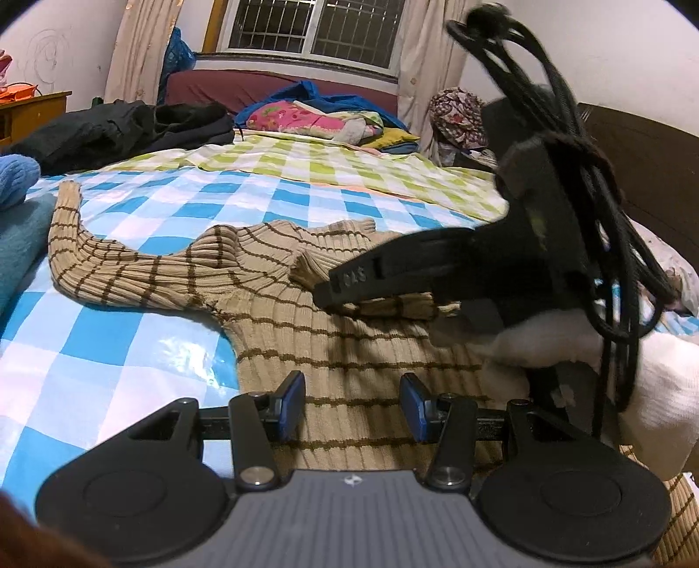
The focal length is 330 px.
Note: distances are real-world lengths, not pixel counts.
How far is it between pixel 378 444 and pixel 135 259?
0.218 m

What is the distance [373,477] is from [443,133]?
221.8cm

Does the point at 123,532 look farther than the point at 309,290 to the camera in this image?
No

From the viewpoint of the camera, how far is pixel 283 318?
0.210 metres

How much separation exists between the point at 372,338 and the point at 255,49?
2.567m

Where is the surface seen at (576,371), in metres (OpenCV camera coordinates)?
(0.095, 0.029, 0.113)

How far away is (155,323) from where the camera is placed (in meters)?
0.184

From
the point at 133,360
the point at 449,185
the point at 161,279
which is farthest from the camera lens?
the point at 449,185

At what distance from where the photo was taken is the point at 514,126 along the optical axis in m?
0.100

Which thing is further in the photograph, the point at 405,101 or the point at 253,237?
the point at 405,101

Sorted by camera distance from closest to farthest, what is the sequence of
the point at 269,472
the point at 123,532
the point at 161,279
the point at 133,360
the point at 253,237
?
1. the point at 123,532
2. the point at 269,472
3. the point at 133,360
4. the point at 161,279
5. the point at 253,237

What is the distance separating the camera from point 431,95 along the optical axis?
183.1 centimetres

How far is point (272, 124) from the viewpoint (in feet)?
5.184

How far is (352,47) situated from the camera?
185.7cm

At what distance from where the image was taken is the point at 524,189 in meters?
0.096

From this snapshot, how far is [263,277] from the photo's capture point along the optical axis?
0.238m

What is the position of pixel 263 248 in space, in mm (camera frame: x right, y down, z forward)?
(-81, -50, 288)

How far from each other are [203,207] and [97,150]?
441mm

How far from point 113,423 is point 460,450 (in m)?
0.164

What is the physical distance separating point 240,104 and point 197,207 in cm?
184.6

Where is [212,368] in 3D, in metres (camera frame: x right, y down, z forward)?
(-0.081, 0.037, 0.173)

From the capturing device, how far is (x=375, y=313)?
9.33 inches

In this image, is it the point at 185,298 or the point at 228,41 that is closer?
the point at 185,298
